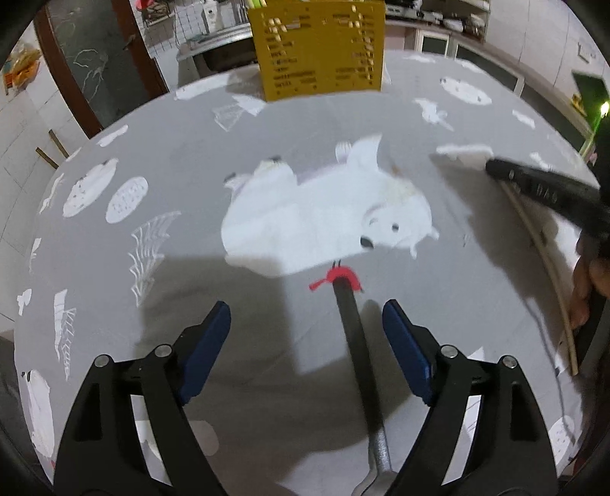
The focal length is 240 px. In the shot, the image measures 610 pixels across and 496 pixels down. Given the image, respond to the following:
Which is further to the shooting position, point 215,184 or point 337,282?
point 215,184

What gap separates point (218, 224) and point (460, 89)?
0.409 meters

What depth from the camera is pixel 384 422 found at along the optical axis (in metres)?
0.093

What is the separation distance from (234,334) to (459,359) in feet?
0.375

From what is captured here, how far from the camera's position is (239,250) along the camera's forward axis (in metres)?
0.151

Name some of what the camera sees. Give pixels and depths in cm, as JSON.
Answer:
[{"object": "black-handled utensil", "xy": [354, 343], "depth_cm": 11.7}]

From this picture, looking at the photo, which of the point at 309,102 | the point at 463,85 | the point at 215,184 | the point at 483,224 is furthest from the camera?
the point at 463,85

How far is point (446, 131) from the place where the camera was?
202mm

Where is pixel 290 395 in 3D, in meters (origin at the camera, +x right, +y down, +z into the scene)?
(-0.008, 0.080, 0.106)

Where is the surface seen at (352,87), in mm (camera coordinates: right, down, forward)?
(60, -197, 247)

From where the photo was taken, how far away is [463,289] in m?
0.124

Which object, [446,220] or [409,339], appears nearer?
[409,339]

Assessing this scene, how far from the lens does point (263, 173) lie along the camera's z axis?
7.31 inches

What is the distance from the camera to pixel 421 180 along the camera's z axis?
0.169 m

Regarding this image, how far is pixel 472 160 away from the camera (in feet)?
0.587

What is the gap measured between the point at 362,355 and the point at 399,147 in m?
0.174

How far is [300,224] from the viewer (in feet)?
0.516

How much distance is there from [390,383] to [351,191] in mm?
130
